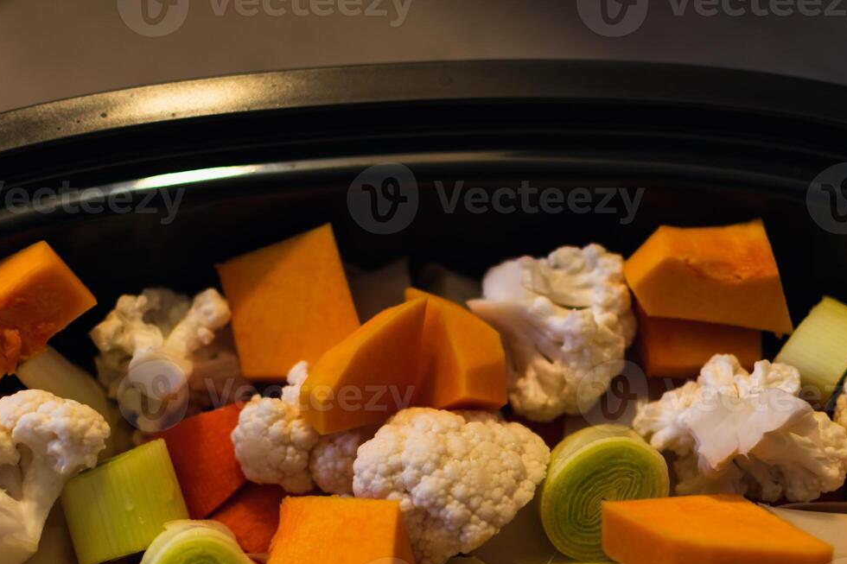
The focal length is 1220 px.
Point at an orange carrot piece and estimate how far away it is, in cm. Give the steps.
Position in the image: (205, 459)
Edges: (201, 519), (206, 411)
Size in pixels = √((206 − 201)² + (519 − 411)²) = 108 px
True size ≈ 2.7 cm
Distance = focal length × true size / size in pixels = 1220 × 2.7 / 108 = 30.5 cm
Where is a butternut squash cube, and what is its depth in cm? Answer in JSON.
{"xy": [716, 552], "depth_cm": 27.0}
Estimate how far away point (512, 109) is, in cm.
30.2
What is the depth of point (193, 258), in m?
0.319
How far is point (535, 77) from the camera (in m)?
0.301
